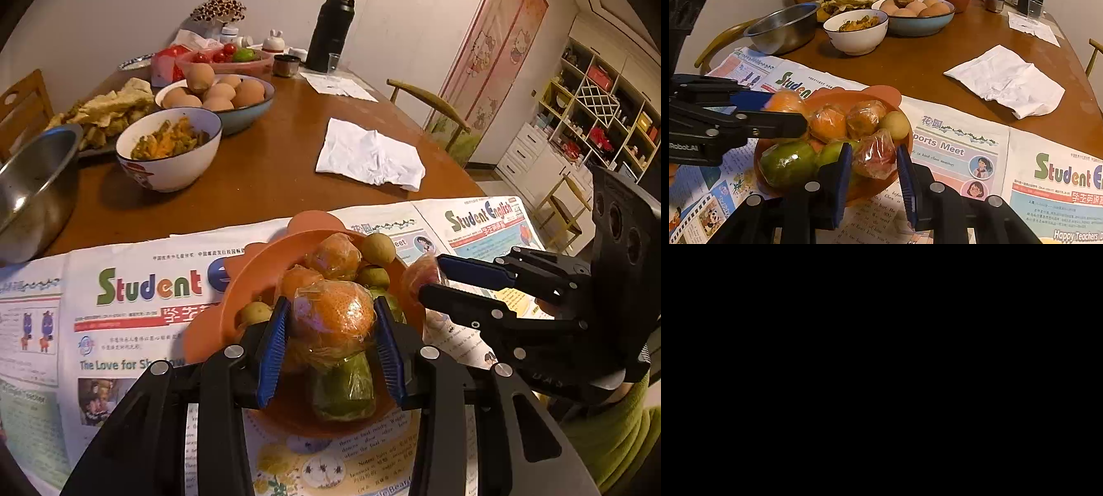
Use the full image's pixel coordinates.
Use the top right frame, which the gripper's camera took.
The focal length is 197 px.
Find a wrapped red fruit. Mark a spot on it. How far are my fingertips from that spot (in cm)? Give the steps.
Where the fingertips would meet: pixel (875, 155), depth ≈ 12.9 cm
Wrapped red fruit: pixel (875, 155), depth ≈ 11.6 cm
Forward = object depth − fingertip depth = 11.6 − 12.9 = -1.3 cm
Right of the fingertips ≈ -0.1 cm
Down from the fingertips ≈ -0.4 cm
Distance = √(forward² + right² + down²) = √((-1.3)² + (-0.1)² + (-0.4)²) = 1.4 cm
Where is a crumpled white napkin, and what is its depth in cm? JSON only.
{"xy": [1008, 81], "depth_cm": 24.3}
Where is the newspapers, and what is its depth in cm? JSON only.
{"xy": [956, 150], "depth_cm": 18.3}
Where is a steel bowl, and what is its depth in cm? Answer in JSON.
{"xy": [782, 26], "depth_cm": 32.1}
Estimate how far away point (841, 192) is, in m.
0.081
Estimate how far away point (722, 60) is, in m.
0.843
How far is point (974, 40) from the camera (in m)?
0.352
